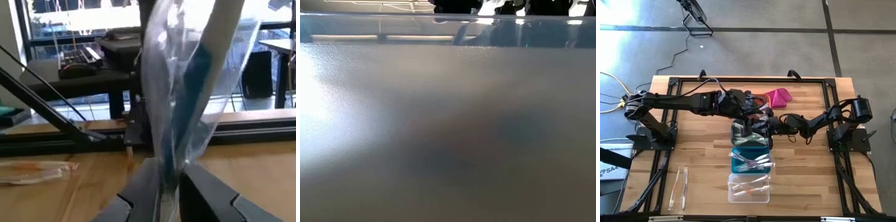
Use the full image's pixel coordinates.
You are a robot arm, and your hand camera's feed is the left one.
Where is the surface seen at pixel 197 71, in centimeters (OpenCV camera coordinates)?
(1.7, -1.3, 9.8)

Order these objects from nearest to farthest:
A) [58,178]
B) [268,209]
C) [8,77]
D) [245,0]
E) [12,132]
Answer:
[245,0]
[268,209]
[58,178]
[8,77]
[12,132]

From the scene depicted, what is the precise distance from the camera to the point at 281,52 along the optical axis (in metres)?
2.468

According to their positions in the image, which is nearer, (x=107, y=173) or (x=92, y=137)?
(x=107, y=173)

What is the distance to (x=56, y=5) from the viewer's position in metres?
3.174

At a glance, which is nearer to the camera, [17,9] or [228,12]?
[228,12]

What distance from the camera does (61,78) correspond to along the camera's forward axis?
38.00 inches

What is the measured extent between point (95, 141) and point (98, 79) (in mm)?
424

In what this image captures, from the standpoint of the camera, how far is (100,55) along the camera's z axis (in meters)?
1.166

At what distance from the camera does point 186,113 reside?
3.88 inches

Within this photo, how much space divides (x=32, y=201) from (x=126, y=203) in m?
0.394

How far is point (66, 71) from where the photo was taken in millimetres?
985

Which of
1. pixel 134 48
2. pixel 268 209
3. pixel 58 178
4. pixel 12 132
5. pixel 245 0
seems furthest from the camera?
pixel 134 48

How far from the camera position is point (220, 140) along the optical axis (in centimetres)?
55.7

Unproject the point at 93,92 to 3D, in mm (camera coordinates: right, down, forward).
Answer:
(-179, -61, 952)

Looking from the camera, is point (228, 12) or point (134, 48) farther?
point (134, 48)

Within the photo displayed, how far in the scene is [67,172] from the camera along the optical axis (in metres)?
0.487

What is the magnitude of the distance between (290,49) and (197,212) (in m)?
2.466

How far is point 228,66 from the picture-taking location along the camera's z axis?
10.1 centimetres

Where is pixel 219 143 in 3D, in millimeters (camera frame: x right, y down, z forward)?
(137, 62, 557)

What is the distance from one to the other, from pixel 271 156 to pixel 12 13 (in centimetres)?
311.4

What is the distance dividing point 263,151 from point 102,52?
86.0 centimetres

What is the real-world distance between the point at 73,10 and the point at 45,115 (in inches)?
115.76
